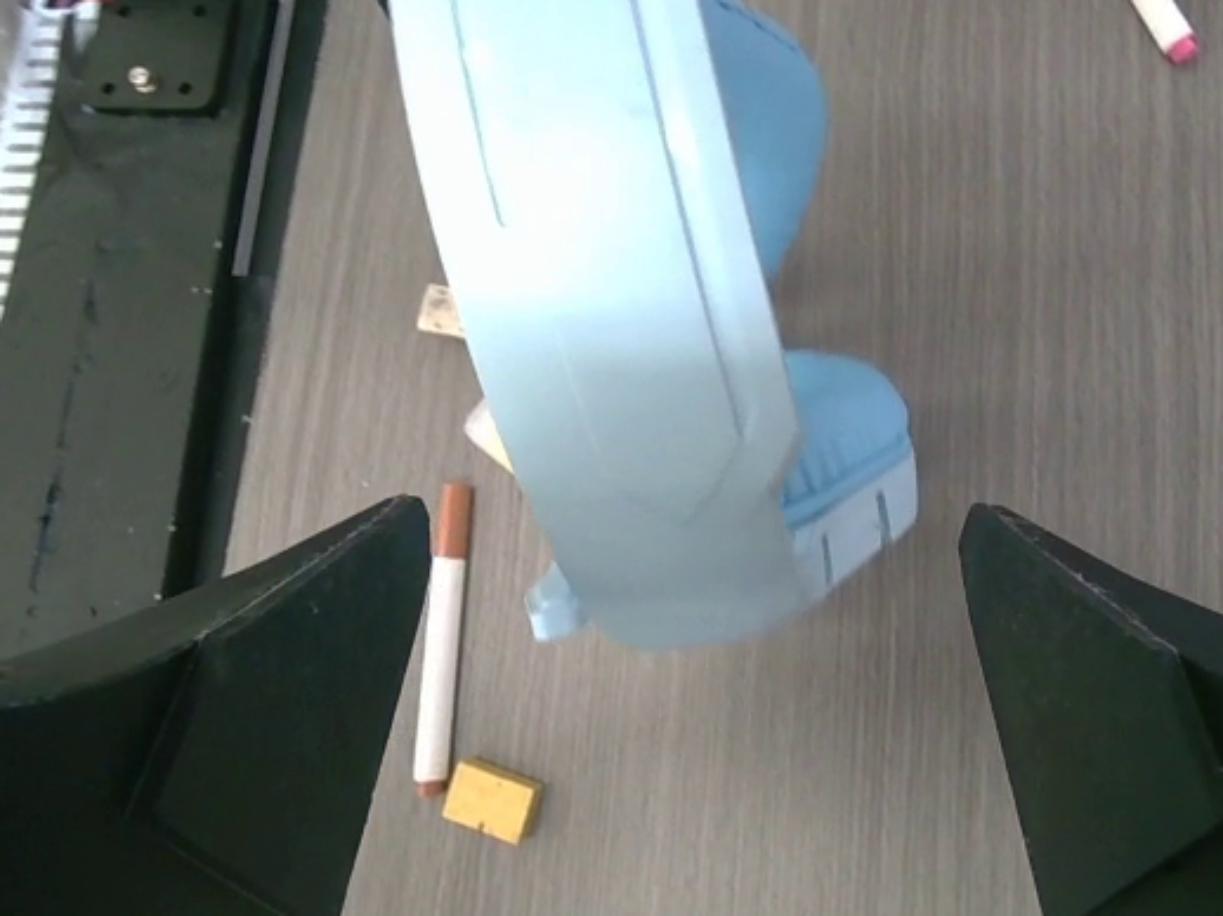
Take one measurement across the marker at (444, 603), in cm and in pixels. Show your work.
Actual size ≈ 12.3 cm
Edges: (429, 797), (455, 481)
Apparent size = √((455 - 429)² + (797 - 481)²) = 317 px
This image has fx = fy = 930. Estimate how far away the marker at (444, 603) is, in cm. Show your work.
Depth = focal length × actual size / apparent size = 930 × 12.3 / 317 = 36.1 cm
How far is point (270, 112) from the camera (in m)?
0.436
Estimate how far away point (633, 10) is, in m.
0.125
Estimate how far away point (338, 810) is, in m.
0.117
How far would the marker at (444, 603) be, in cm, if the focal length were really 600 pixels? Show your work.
Depth = focal length × actual size / apparent size = 600 × 12.3 / 317 = 23.3 cm
